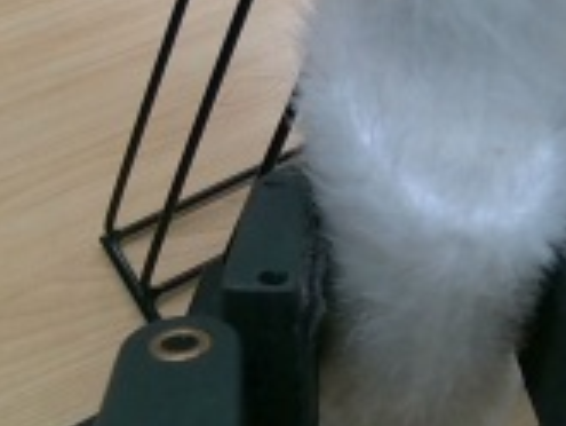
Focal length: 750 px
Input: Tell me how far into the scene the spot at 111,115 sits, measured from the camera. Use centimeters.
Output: Approximately 32.0 centimeters
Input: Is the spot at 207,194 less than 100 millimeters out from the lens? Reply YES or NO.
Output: NO
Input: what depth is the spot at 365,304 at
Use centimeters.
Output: Approximately 8.5 centimeters
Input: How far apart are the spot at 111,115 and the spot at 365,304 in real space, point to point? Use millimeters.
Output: Approximately 254 millimeters
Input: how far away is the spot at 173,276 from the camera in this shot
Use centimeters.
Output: Approximately 26.4 centimeters
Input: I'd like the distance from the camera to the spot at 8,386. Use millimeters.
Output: Approximately 240 millimeters
